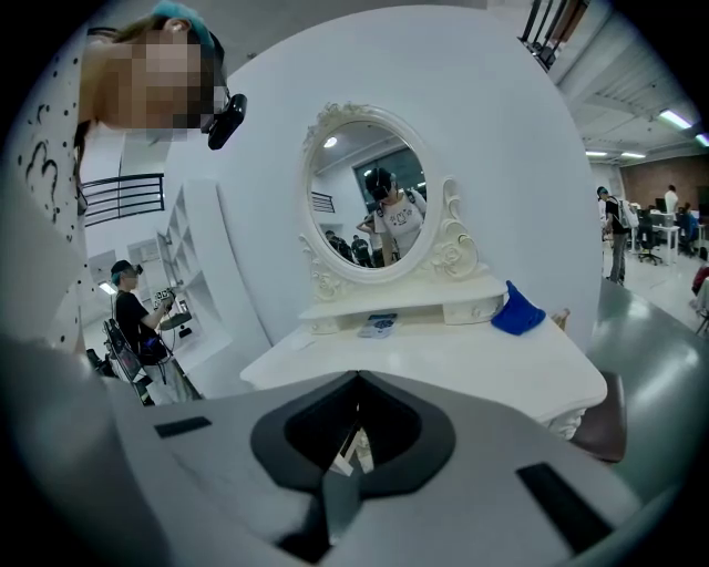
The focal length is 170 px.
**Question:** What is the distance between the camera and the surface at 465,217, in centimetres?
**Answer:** Around 44.8 centimetres.

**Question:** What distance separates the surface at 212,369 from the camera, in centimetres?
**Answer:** Around 77.8 centimetres.

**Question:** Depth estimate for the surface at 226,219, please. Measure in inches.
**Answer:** Around 38.3 inches.

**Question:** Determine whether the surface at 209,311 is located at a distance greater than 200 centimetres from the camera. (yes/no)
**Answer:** No.

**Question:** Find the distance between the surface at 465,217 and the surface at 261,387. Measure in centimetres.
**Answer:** Around 81.5 centimetres.

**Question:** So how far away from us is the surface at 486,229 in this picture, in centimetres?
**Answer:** Around 43.5 centimetres.

